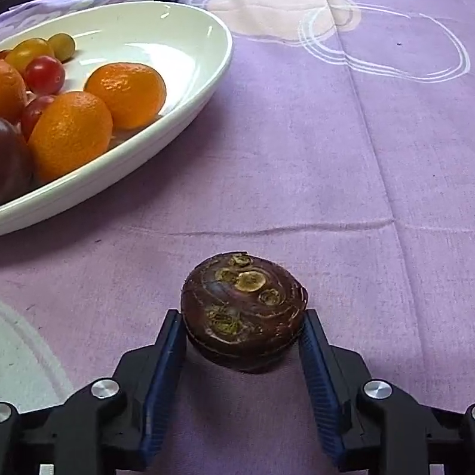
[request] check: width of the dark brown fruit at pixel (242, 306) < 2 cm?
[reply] No
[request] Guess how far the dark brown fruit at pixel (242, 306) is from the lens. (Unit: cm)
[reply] 10.9 cm
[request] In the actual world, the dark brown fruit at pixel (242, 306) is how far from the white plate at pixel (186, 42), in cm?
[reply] 20.1 cm
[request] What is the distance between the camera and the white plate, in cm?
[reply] 23.3 cm
